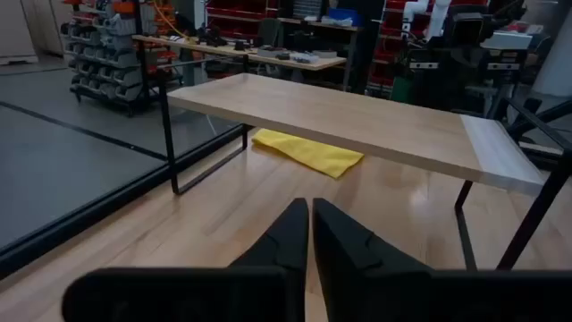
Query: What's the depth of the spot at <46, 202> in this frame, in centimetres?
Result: It's roughly 155.5 cm from the lens.
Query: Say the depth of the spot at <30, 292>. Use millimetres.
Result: Estimated at 269 mm.
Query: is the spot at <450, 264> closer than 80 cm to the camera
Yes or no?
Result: Yes
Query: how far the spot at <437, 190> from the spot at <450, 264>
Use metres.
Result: Roughly 0.184 m.
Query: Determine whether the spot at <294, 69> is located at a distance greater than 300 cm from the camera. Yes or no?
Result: No
